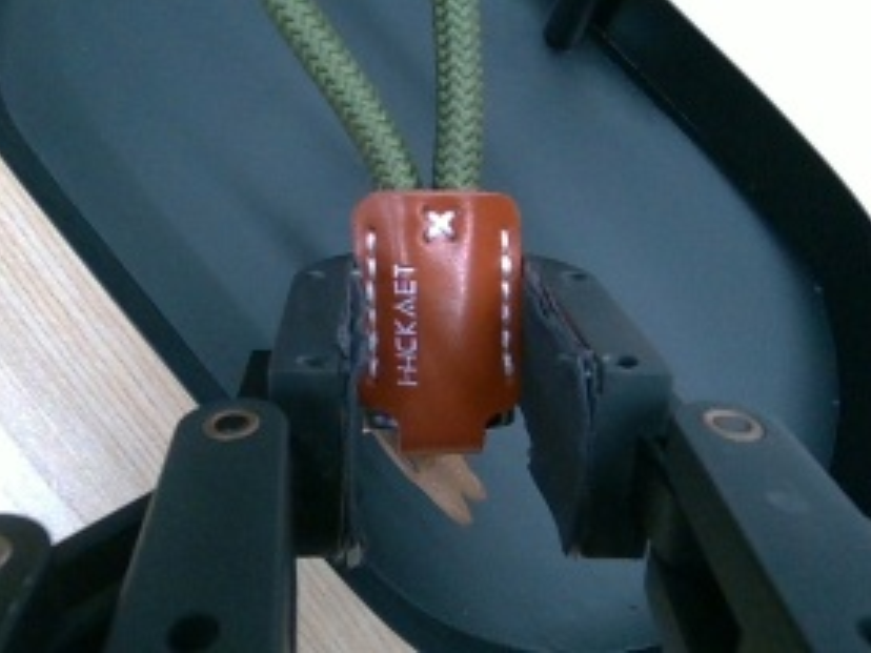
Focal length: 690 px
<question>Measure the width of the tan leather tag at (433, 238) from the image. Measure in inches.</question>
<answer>0.8 in.</answer>
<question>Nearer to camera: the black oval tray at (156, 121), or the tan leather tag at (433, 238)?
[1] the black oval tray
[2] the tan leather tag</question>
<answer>2</answer>
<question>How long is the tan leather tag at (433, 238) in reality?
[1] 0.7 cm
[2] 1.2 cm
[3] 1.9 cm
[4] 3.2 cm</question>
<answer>4</answer>
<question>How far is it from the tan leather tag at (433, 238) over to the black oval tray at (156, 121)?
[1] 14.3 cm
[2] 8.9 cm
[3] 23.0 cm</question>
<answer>1</answer>
